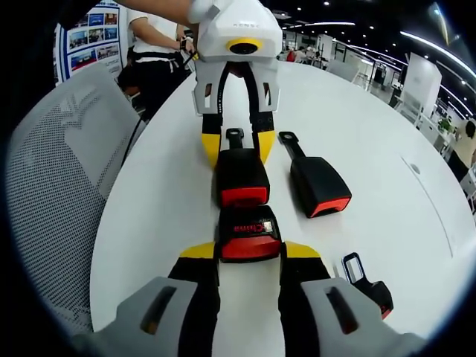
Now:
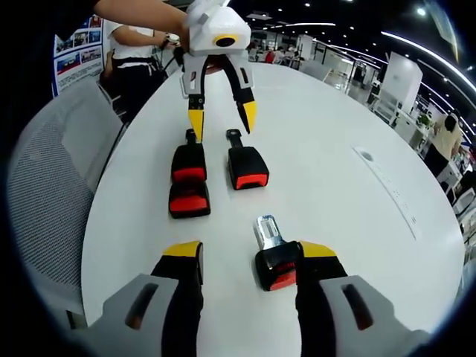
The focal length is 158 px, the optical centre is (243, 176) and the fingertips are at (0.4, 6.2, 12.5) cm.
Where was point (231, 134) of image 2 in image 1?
[285, 138]
